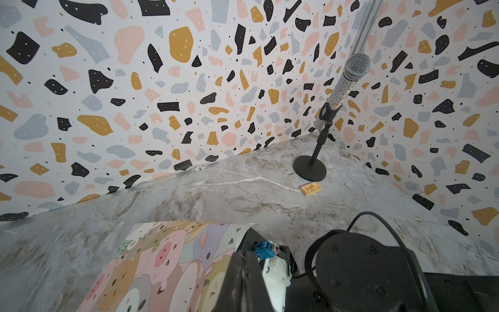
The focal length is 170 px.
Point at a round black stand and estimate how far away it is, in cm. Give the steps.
Location: (312, 172)
Endpoints: (294, 161), (325, 175)
Apparent span = √((325 − 294)² + (175 − 161)²) = 34 px
Physical span ≈ 11.2 cm
Depth = focal length × physical span ÷ apparent span = 170 × 11.2 ÷ 34 = 56.0 cm
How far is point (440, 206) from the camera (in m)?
0.568
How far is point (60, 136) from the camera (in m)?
0.373
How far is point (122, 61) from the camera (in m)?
0.355
